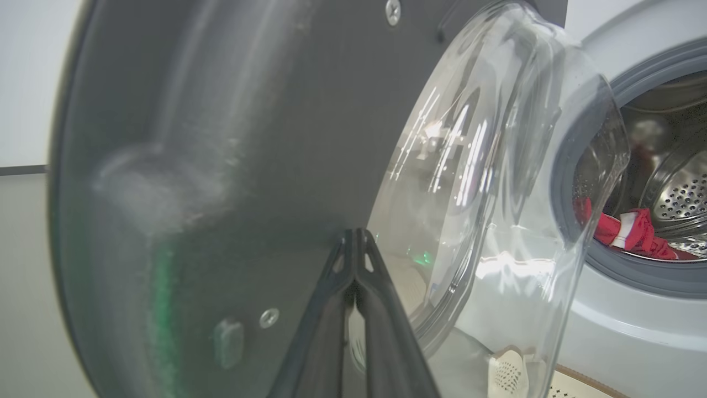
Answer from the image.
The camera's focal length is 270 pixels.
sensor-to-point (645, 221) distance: 43.2 cm
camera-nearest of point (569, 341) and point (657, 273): Point (657, 273)
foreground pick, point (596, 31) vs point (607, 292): Point (596, 31)
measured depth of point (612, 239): 44.3 cm
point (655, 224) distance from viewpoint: 43.2 cm
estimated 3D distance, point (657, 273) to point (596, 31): 36.3 cm
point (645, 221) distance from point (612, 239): 6.1 cm
